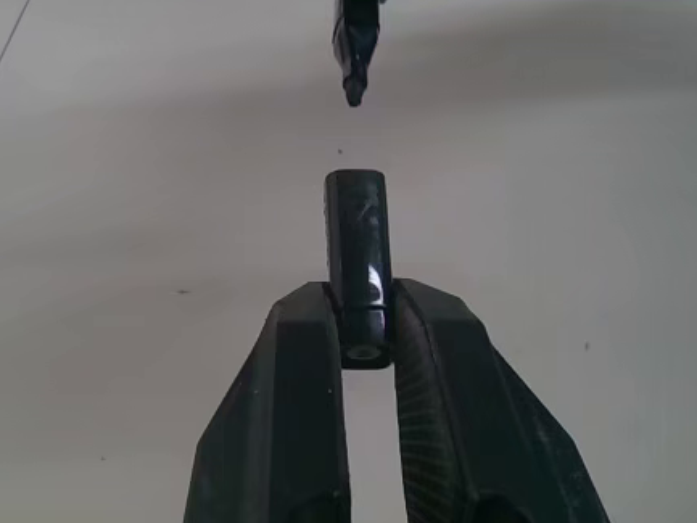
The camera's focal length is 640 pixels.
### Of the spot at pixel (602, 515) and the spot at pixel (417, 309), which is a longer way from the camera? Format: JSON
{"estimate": "spot at pixel (417, 309)"}

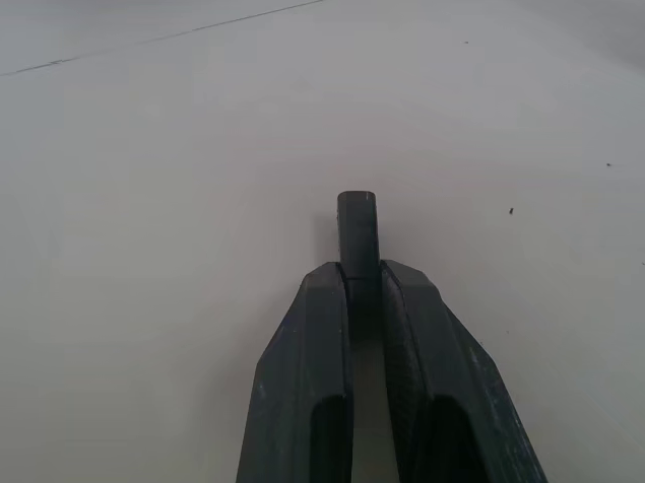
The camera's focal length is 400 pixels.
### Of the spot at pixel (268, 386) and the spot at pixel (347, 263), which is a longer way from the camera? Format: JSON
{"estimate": "spot at pixel (347, 263)"}

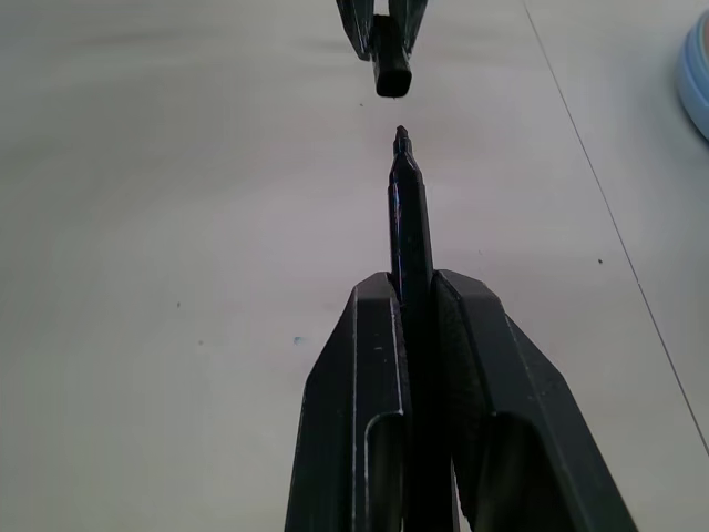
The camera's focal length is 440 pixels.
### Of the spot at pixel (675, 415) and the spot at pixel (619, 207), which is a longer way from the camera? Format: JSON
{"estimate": "spot at pixel (619, 207)"}

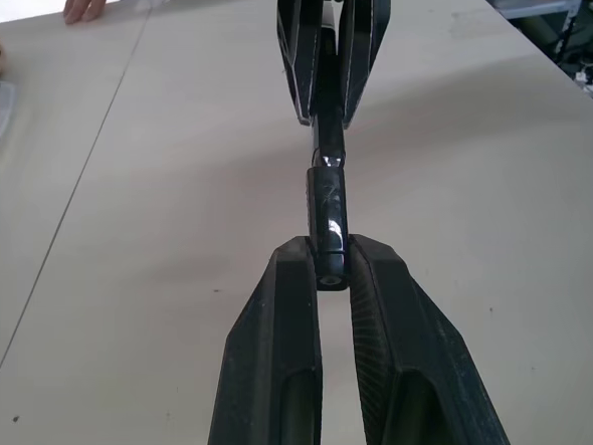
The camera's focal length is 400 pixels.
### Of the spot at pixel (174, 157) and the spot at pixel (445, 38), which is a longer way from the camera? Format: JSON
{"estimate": "spot at pixel (445, 38)"}

